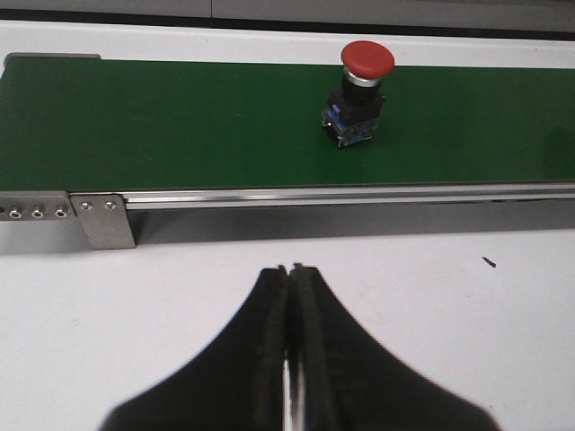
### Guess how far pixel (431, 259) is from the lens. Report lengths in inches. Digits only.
15.1

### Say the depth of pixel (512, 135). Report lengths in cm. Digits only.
38.6

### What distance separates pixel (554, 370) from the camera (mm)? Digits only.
333

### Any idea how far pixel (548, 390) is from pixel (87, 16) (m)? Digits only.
0.608

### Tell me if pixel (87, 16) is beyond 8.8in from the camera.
yes

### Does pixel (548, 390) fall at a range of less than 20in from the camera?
yes

